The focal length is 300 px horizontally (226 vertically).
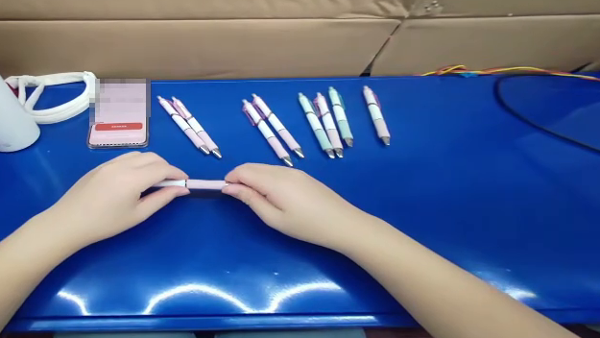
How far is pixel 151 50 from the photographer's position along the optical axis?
37.7 cm

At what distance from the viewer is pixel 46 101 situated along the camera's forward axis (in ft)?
1.143

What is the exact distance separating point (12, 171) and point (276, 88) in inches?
15.68

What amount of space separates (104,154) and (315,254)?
259 millimetres

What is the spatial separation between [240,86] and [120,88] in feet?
0.614

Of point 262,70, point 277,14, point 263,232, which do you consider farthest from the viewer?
point 262,70

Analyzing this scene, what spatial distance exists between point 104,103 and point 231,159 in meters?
0.211

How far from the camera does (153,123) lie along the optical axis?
1.208 ft

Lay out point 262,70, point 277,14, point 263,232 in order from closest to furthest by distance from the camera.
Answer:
1. point 263,232
2. point 277,14
3. point 262,70

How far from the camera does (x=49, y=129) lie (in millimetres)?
311

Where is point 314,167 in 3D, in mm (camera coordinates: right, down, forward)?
(16, -2, 399)

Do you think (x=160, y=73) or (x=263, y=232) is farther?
(x=160, y=73)

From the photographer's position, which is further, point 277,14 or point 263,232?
point 277,14

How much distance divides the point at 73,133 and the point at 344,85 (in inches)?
16.80

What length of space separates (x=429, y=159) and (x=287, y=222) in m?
0.249

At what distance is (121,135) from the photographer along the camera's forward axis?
0.336 metres

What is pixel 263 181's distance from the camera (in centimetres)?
29.0

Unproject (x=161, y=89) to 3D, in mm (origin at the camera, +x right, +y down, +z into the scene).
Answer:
(-191, -150, 406)

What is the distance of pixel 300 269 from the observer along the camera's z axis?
0.324 meters

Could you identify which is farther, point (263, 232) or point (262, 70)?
point (262, 70)

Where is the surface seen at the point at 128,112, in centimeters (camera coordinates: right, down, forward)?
(-21.8, -9.3, 35.9)

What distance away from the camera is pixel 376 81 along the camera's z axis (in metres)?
0.570

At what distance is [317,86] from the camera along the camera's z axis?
1.670ft
